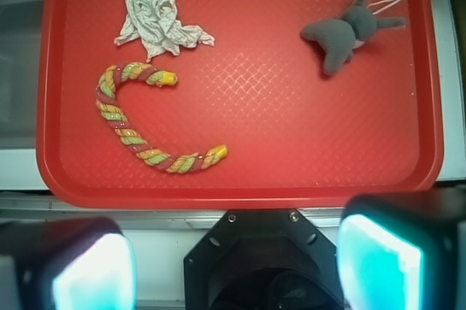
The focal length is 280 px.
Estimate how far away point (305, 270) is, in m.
0.221
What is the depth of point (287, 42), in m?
0.306
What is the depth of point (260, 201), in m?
0.284
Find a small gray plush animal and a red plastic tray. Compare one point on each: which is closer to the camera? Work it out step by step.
Small gray plush animal: pixel (344, 35), depth ≈ 26.9 cm
Red plastic tray: pixel (236, 174), depth ≈ 29.7 cm
Compare the depths: 26.9 < 29.7
Closer to the camera: small gray plush animal
